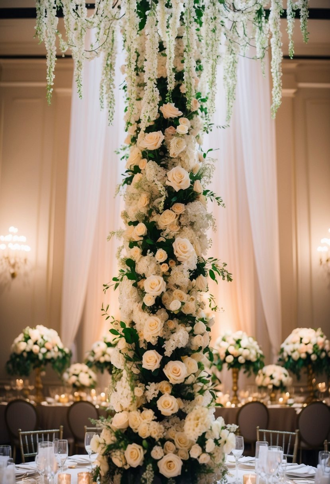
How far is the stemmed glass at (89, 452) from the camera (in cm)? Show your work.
Opposite edges: (95, 432), (91, 470)
True size: about 21.6 cm
Size in the image = sqrt((95 - 91)^2 + (470 - 432)^2) = 38 px
Focal length: about 510 px
Distance = focal length * true size / size in the image = 510 * 21.6 / 38 = 289.9 cm
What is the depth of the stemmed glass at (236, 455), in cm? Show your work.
Opposite edges: (243, 437), (235, 480)
True size: about 24.7 cm
Size in the image = sqrt((243 - 235)^2 + (480 - 437)^2) = 44 px
Distance = focal length * true size / size in the image = 510 * 24.7 / 44 = 286.3 cm
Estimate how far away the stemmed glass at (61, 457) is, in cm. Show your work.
Opposite edges: (59, 439), (62, 471)
True size: about 17.8 cm
Size in the image = sqrt((62 - 59)^2 + (471 - 439)^2) = 32 px
Distance = focal length * true size / size in the image = 510 * 17.8 / 32 = 283.7 cm
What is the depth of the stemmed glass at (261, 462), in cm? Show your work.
Opposite edges: (261, 441), (258, 483)
True size: about 23.6 cm
Size in the image = sqrt((261 - 258)^2 + (483 - 441)^2) = 42 px
Distance = focal length * true size / size in the image = 510 * 23.6 / 42 = 286.6 cm
